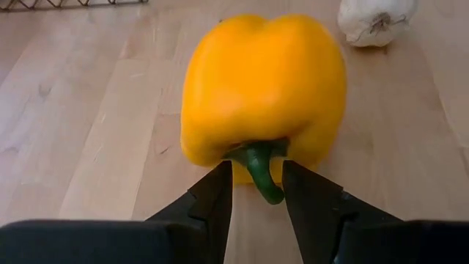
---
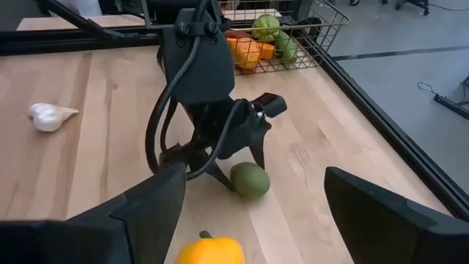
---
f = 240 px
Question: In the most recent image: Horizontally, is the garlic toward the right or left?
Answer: left

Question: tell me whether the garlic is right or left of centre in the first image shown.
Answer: right

